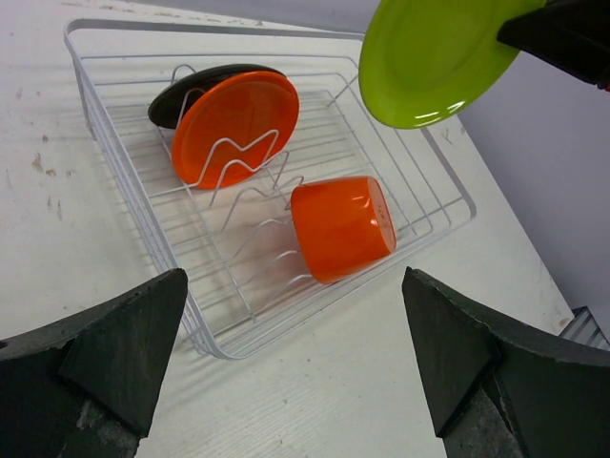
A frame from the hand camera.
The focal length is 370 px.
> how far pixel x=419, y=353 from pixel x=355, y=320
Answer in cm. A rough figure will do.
roughly 35 cm
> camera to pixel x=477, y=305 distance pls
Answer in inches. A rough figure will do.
roughly 4 in
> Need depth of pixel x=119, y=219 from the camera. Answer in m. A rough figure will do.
roughly 0.36 m
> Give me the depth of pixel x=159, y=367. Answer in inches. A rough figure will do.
roughly 5 in
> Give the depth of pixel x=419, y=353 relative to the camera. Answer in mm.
roughly 126 mm
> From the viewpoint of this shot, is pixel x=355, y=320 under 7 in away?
no
